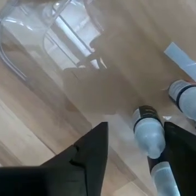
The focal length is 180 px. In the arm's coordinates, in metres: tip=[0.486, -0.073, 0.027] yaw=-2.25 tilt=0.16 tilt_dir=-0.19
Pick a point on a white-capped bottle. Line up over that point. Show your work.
White-capped bottle: pixel (149, 135)
Going straight down, the gripper lands at: (137, 128)
Error right in the image ≈ 0.007 m
Error up in the image ≈ 0.001 m
Image right, in the arm's axes = (cos(yaw), sin(yaw)) = (cos(-2.25), sin(-2.25)) = (-0.628, -0.778)
Image up, in the arm's axes = (-sin(yaw), cos(yaw)) = (0.778, -0.628)
Move = error right × image right + error up × image up = 0.007 × (-0.628, -0.778) + 0.001 × (0.778, -0.628) = (-0.004, -0.006) m
Goal = tip + move = (0.486, -0.073) + (-0.004, -0.006) = (0.482, -0.079) m
Length of the move = √((-0.004)² + (-0.006)²) = 0.007 m
Lined up to begin with (within 0.02 m)? 0.007 < 0.02, so yes
